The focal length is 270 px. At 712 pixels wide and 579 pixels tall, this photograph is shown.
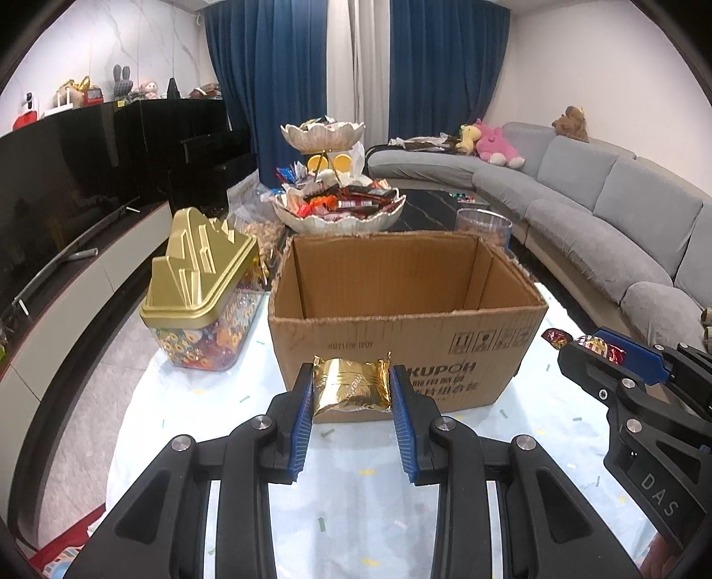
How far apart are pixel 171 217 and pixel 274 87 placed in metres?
1.551

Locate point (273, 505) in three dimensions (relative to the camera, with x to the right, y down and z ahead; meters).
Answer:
(-0.075, 0.192, 0.199)

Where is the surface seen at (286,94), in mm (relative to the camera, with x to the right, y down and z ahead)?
(-598, -1882, 1896)

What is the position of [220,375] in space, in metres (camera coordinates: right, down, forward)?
(-0.177, 0.097, 0.325)

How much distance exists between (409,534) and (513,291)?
25.7cm

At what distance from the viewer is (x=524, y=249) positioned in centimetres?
127.3

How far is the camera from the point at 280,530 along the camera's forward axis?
0.179 metres

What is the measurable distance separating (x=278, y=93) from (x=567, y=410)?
9.092 feet

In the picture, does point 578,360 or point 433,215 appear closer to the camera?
point 578,360

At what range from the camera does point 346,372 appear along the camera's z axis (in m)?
0.110

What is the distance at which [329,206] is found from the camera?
518 millimetres

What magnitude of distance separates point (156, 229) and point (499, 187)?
2002mm

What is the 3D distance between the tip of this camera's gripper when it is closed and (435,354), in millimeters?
100

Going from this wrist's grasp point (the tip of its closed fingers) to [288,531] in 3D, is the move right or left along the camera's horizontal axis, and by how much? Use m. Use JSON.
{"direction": "left", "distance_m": 0.058}

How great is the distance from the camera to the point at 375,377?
0.113 m

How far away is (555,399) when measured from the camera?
27.2 centimetres

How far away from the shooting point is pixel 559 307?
41.7 centimetres

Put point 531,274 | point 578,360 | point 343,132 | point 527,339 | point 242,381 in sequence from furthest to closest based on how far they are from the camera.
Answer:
point 531,274 → point 343,132 → point 242,381 → point 527,339 → point 578,360

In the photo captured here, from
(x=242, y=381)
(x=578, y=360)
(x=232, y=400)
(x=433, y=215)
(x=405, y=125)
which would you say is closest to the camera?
(x=578, y=360)

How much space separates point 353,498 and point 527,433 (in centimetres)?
20.8

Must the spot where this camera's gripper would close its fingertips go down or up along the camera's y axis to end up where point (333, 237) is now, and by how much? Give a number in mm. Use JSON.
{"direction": "up", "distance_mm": 108}

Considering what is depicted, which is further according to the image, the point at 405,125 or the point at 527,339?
the point at 405,125

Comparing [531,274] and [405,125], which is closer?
[531,274]

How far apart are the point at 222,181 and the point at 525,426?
83.05 inches

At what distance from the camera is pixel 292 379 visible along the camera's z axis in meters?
0.222

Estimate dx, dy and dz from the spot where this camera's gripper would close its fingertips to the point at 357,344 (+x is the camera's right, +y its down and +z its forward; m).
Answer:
(0.003, -0.005, 0.066)

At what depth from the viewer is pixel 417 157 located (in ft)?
5.670
